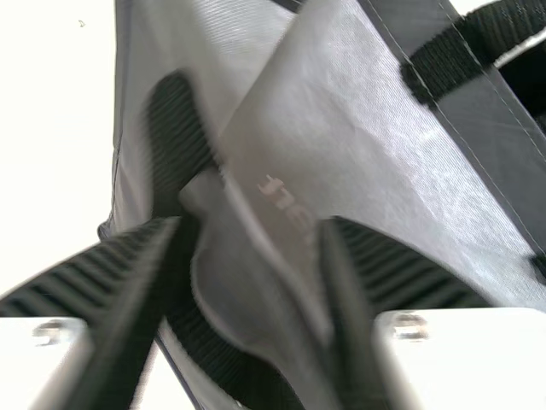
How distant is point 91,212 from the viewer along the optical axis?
422 millimetres

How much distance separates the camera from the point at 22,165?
0.402 m

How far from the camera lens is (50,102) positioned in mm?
442

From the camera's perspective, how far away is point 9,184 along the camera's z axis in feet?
1.276

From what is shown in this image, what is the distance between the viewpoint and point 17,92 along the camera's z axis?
1.399 ft

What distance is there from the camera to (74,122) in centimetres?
44.8

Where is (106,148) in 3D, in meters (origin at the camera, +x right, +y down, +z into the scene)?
(-0.230, -0.077, 0.458)

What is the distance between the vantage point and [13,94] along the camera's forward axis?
1.390ft

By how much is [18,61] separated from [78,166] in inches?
6.49

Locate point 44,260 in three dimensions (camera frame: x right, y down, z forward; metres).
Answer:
(-0.262, 0.064, 0.381)

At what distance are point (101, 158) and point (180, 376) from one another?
30.0cm

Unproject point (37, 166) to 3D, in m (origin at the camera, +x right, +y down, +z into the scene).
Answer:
(-0.292, -0.047, 0.410)

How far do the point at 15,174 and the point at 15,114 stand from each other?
0.083 m

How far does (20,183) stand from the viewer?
395 millimetres

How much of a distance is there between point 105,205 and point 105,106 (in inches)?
5.92

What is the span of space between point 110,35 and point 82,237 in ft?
1.058

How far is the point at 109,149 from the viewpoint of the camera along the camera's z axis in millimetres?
459

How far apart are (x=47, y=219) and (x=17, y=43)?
0.253 meters

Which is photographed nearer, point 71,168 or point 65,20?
point 71,168
